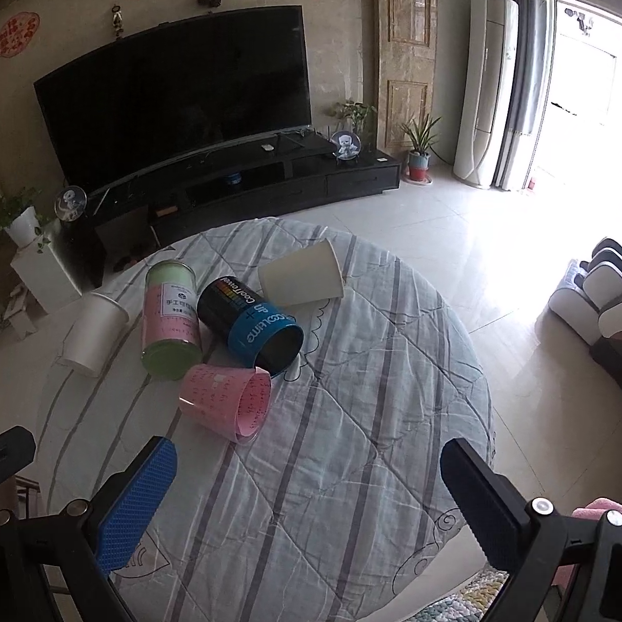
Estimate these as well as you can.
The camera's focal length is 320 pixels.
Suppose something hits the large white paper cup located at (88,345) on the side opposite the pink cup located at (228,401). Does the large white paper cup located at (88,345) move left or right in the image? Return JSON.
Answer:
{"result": "right"}
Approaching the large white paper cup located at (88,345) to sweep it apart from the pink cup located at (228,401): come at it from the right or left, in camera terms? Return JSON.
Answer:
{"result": "right"}
